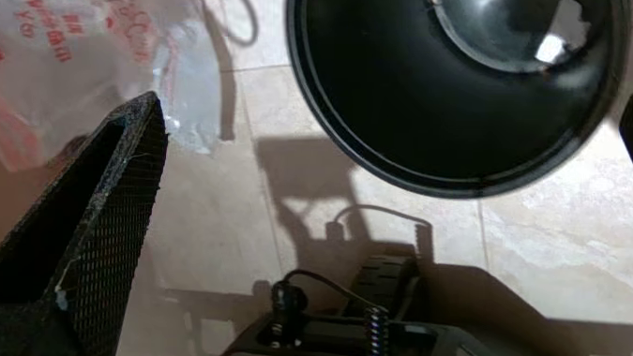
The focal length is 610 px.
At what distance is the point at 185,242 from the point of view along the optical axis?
98.0 cm

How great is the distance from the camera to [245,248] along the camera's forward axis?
93.6cm

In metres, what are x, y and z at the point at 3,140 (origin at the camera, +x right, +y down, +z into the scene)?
(-0.394, -0.048, 0.779)

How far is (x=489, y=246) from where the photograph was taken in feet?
2.54

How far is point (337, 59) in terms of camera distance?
522 mm

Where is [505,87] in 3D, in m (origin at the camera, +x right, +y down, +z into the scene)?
(0.200, -0.096, 0.629)

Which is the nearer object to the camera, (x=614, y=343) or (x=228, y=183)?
(x=614, y=343)

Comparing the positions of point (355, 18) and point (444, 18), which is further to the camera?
point (444, 18)

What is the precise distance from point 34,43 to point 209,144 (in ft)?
0.94

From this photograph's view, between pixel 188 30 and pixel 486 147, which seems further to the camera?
pixel 188 30

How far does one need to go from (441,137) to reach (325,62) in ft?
0.41

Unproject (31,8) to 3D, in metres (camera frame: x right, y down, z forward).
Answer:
(-0.374, -0.223, 0.797)

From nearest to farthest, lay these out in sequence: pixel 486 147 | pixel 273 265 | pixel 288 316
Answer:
1. pixel 486 147
2. pixel 288 316
3. pixel 273 265

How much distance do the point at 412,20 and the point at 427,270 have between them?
342mm

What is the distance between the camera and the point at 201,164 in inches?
35.82

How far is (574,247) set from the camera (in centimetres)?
72.6

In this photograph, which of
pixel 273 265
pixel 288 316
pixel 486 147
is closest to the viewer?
pixel 486 147

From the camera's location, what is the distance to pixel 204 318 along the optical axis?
102.9 centimetres

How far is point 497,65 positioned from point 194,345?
705 mm

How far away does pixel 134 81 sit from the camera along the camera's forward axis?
0.83 metres

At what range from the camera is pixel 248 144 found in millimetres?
862

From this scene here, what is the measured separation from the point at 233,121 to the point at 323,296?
0.28 m

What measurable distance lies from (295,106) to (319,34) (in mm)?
305
